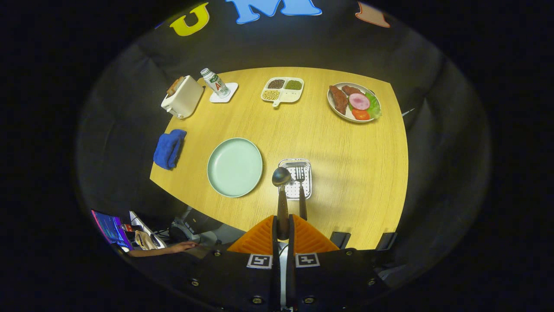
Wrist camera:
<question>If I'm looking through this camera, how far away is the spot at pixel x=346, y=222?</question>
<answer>~33.3 centimeters</answer>
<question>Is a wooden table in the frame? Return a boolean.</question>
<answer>True</answer>
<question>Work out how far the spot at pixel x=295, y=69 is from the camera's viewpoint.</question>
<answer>~53.0 centimeters</answer>
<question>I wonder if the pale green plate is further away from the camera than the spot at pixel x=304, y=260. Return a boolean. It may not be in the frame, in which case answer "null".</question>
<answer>True</answer>
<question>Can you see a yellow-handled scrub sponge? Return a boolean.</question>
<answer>False</answer>
